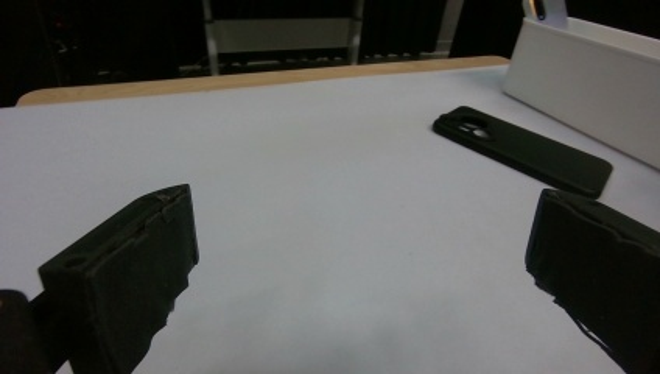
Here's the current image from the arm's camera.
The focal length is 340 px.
What distance is the surface at <327, 50> from the camera at in centimeters? Roughly is fine.
Answer:
Approx. 187 centimeters.
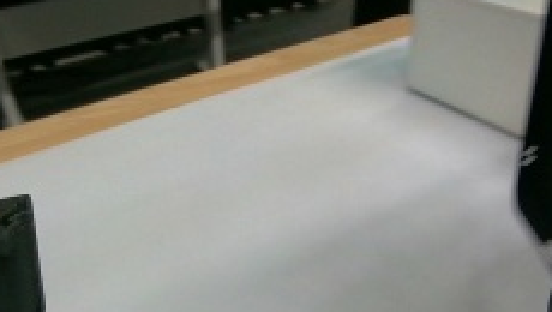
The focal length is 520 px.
What distance is the surface at <22, 51> from the camera at in centimeters? Roughly is fine.
Answer:
Approx. 160 centimeters.
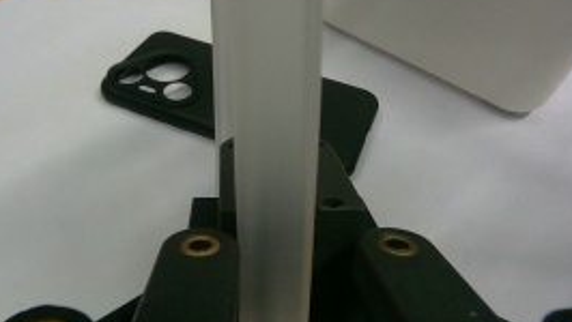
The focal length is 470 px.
What distance is the surface at <39, 209> from the camera at in centimeters? Roughly is fine.
Answer:
Approx. 22 centimeters.
